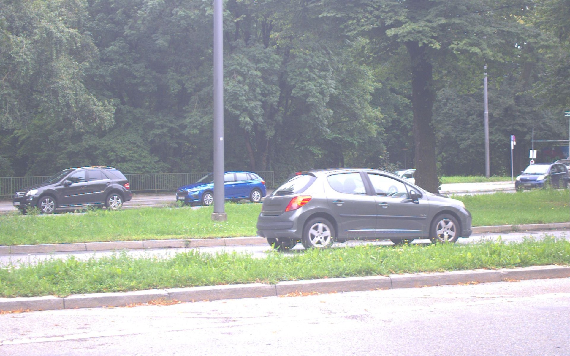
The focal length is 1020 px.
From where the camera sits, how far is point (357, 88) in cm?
5766

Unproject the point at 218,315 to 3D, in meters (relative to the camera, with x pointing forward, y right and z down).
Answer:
(9.93, -0.63, 1.37)

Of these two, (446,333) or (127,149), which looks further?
(127,149)

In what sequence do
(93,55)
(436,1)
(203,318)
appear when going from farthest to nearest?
(93,55) → (436,1) → (203,318)

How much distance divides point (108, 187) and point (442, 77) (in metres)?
16.4

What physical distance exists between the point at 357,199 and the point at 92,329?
9.23 m

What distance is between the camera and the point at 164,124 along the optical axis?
53397 mm

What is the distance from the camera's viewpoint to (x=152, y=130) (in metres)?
53.2

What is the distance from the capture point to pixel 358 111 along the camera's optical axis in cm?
5848

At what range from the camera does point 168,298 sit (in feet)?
34.6

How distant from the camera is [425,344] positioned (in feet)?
27.6

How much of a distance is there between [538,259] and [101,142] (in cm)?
4158

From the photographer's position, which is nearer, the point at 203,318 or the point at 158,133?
the point at 203,318

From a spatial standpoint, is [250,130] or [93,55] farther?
[250,130]

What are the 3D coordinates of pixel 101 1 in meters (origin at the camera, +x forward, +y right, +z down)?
(56.69, -10.11, -9.60)

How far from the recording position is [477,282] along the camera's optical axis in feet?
39.0

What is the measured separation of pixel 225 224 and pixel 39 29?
1059 inches

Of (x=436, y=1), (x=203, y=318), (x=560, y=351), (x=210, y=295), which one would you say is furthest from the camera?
(x=436, y=1)

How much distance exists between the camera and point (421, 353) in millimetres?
8065

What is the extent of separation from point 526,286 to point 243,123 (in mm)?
45770

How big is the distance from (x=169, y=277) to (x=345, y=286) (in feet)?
6.37

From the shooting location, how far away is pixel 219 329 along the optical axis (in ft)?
29.9

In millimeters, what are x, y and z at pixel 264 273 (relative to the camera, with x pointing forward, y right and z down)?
(11403, -208, 1106)
